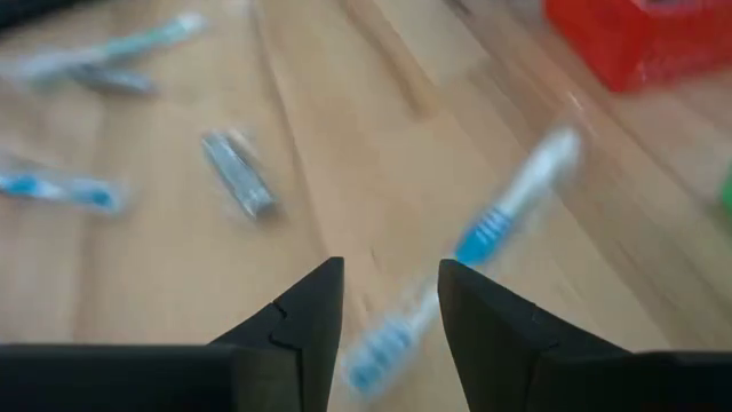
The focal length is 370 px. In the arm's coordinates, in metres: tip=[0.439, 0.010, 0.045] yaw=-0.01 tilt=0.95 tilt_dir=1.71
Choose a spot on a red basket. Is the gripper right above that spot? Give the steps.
Red basket: pixel (646, 41)
Going straight down, the gripper lands at: (415, 322)
Gap right in the picture ≈ 0.112 m
Gap up in the picture ≈ 0.104 m
Picture right, in the arm's axes = (cos(yaw), sin(yaw)) = (cos(-0.01), sin(-0.01)) = (1.000, -0.010)
Picture up, in the arm's axes = (-sin(yaw), cos(yaw)) = (0.010, 1.000)
Move = gap right * picture right + gap up * picture up = 0.112 * (1.000, -0.010) + 0.104 * (0.010, 1.000) = (0.113, 0.103) m
Target = tip + move = (0.439, 0.010) + (0.113, 0.103) = (0.552, 0.113) m
Length of the move = sqrt(0.113^2 + 0.103^2) = 0.153 m
Lined up (within 0.02 m)? 0.153 >= 0.02, so no
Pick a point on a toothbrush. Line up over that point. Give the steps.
Toothbrush: pixel (372, 365)
Going straight down, the gripper lands at: (415, 322)
Gap right in the picture ≈ -0.017 m
Gap up in the picture ≈ -0.018 m
Picture right, in the arm's axes = (cos(yaw), sin(yaw)) = (cos(-0.01), sin(-0.01)) = (1.000, -0.010)
Picture up, in the arm's axes = (-sin(yaw), cos(yaw)) = (0.010, 1.000)
Move = gap right * picture right + gap up * picture up = -0.017 * (1.000, -0.010) + (-0.018) * (0.010, 1.000) = (-0.017, -0.018) m
Target = tip + move = (0.439, 0.010) + (-0.017, -0.018) = (0.422, -0.008) m
Length of the move = sqrt((-0.017)^2 + (-0.018)^2) = 0.025 m
Lined up to begin with (within 0.02 m)? 0.025 >= 0.02, so no
